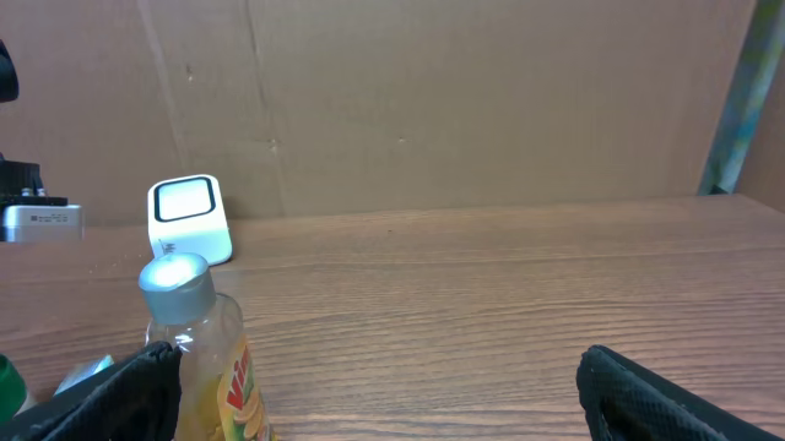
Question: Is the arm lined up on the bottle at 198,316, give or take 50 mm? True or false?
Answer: False.

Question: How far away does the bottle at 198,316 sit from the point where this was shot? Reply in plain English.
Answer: Estimated at 189 mm.

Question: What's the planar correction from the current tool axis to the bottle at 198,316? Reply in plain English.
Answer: You'd move 92 mm left and 50 mm down.

